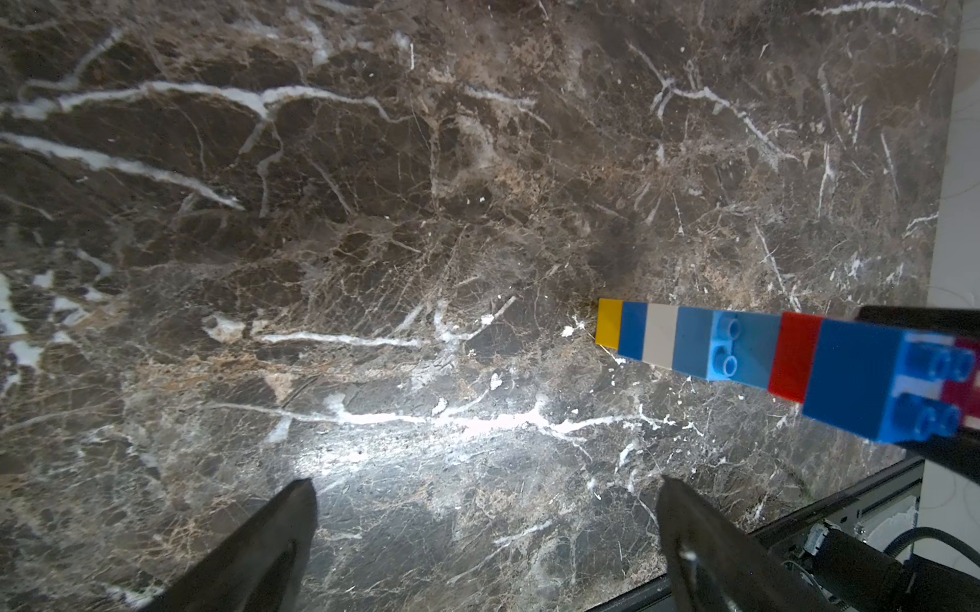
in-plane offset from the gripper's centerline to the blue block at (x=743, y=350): right 0.115 m, up 0.002 m
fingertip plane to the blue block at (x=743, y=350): 0.067 m
